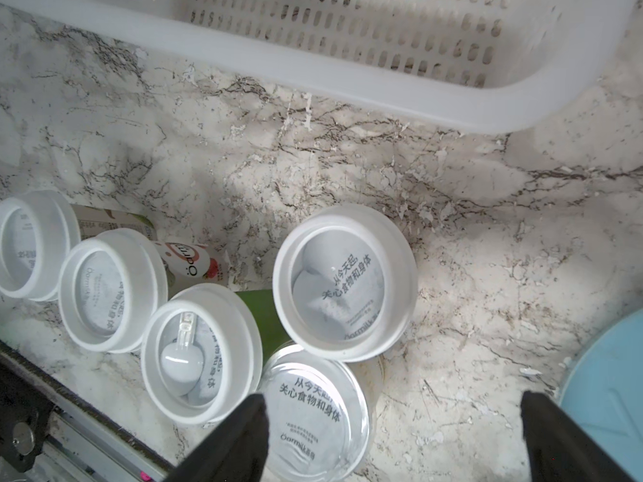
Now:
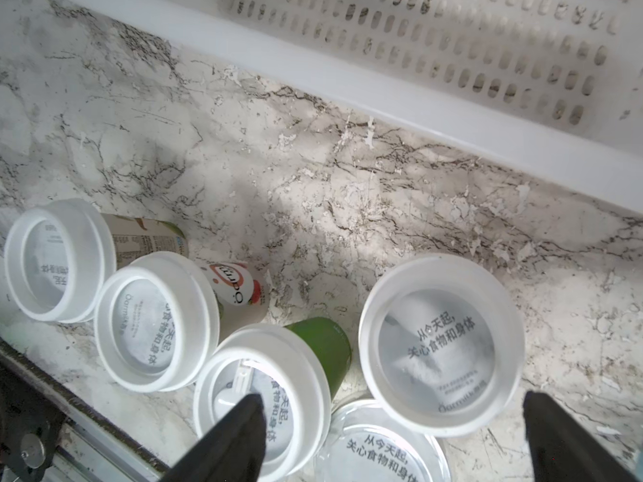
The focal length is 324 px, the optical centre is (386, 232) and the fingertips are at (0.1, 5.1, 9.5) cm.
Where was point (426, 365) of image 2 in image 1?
[337, 304]
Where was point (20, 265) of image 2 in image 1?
out of view
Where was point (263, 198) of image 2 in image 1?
[219, 185]
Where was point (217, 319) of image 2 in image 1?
[165, 284]
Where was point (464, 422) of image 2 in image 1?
[359, 343]
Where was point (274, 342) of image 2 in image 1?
[210, 296]
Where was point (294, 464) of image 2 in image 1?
[227, 404]
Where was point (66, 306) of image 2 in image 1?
[35, 282]
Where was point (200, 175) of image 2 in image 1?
[165, 169]
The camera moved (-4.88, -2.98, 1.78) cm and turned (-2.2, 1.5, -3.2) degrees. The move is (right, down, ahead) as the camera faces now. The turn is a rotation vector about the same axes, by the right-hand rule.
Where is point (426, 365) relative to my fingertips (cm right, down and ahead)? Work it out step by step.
In image 1: (337, 304)
Lens distortion: small
With the camera's turn undone = (337, 304) rotated by (2.2, -1.5, 3.2) degrees = (325, 288)
Disparity in x = 325 − 426 = -101 px
Pixels from centre = 325 − 386 = -61 px
Depth = (focal length × move right − pixels from centre × move ahead) / disparity = (324 × (-4.88) − (-61) × 1.78) / (-101) = (-1581.12 − (-108.58)) / (-101) = -1472.54 / (-101) = 14.6 cm
Right of the camera ≈ 1.8 cm
Down from the camera ≈ 5.6 cm
From the fingertips = (right, down, depth) − fingertips = (1.8, 5.6, 14.6) − (0.1, 5.1, 9.5) = (1.7, 0.5, 5.1) cm
Between the fingers? no
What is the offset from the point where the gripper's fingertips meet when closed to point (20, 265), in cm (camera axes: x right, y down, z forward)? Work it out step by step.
In image 1: out of view, so can't triangulate
Depth ≈ 19.5 cm
Right of the camera = (x − centre x) × depth / focal length = (20 − 386) × 19.5 / 324 = -22.0 cm
Down from the camera = (y − centre y) × depth / focal length = (265 − 232) × 19.5 / 324 = 2.0 cm
From the fingertips = (right, down, depth) − fingertips = (-22.0, 2.0, 19.5) − (0.1, 5.1, 9.5) = (-22.1, -3.1, 10.0) cm
Between the fingers? no
